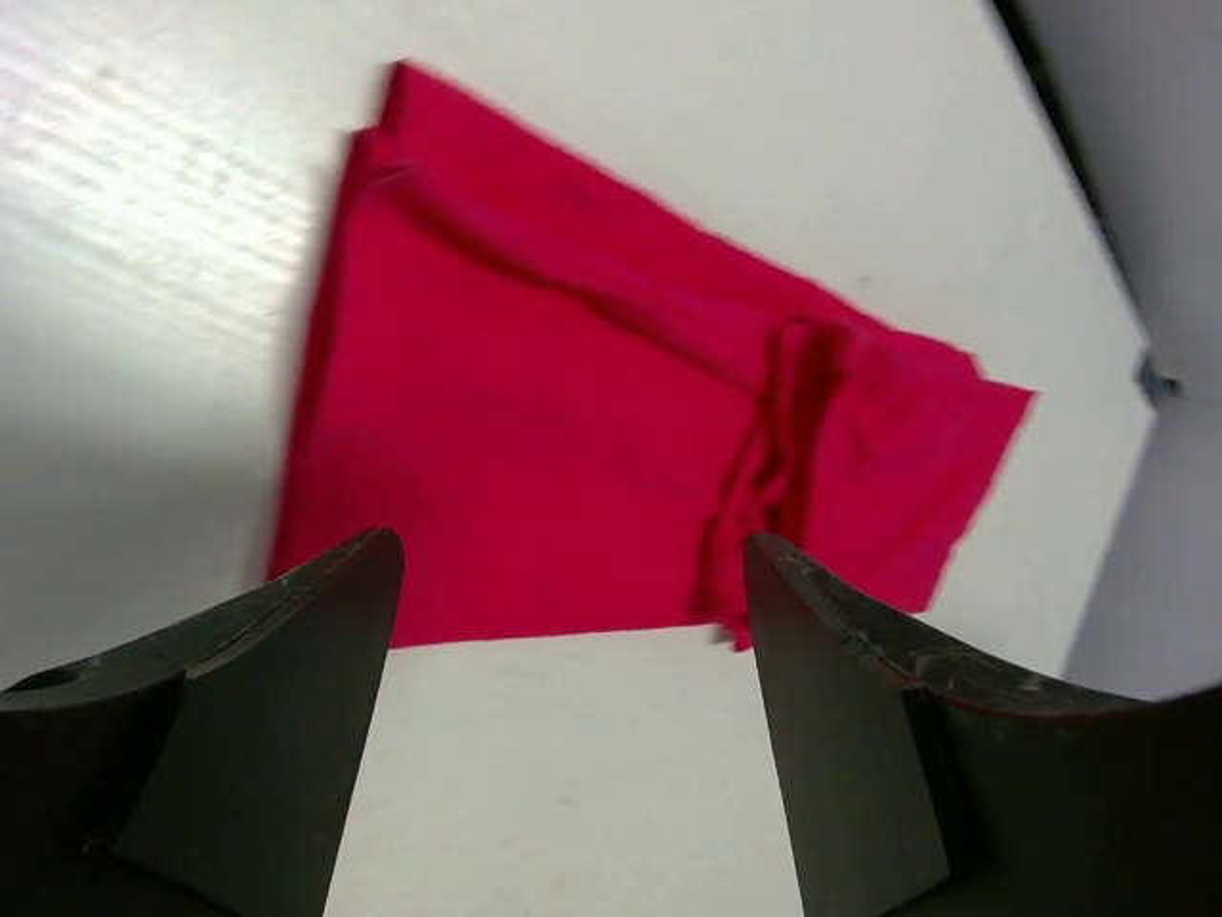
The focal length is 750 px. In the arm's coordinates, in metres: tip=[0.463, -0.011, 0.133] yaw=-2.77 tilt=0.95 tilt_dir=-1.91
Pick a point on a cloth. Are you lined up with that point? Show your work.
Cloth: at (562, 386)
Going straight down, the gripper lands at: (346, 463)
Error right in the picture ≈ 0.079 m
Error up in the picture ≈ 0.018 m
Picture right, in the arm's axes = (cos(yaw), sin(yaw)) = (cos(-2.77), sin(-2.77)) = (-0.932, -0.363)
Picture up, in the arm's axes = (-sin(yaw), cos(yaw)) = (0.363, -0.932)
Move = error right × picture right + error up × picture up = 0.079 × (-0.932, -0.363) + 0.018 × (0.363, -0.932) = (-0.067, -0.045) m
New position = tip + move = (0.463, -0.011) + (-0.067, -0.045) = (0.396, -0.056) m
Length of the move = √((-0.067)² + (-0.045)²) = 0.081 m
Lined up (within 0.02 m)? 0.081 ≥ 0.02, so no
